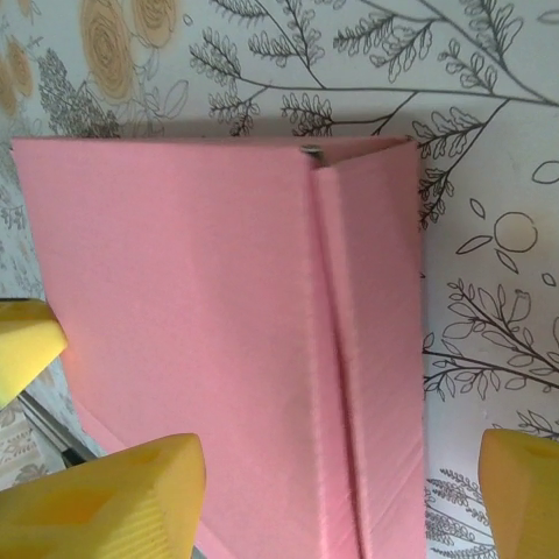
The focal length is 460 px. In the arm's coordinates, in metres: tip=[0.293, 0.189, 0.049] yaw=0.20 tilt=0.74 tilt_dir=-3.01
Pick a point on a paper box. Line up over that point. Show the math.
Paper box: pixel (231, 282)
Spot straight below the gripper: (381, 419)
Offset right in the image: about -0.040 m
Offset up in the image: about 0.025 m
Image right, in the arm's axes = (cos(yaw), sin(yaw)) = (cos(0.20), sin(0.20)) = (0.980, 0.199)
Image up, in the arm's axes = (-sin(yaw), cos(yaw)) = (-0.199, 0.980)
Move = offset right * image right + offset up * image up = -0.040 * (0.980, 0.199) + 0.025 * (-0.199, 0.980) = (-0.044, 0.017) m
New position = tip + move = (0.293, 0.189) + (-0.044, 0.017) = (0.249, 0.206) m
Distance to move = sqrt((-0.044)^2 + 0.017^2) = 0.047 m
Already lined up (within 0.02 m)? 0.047 >= 0.02, so no
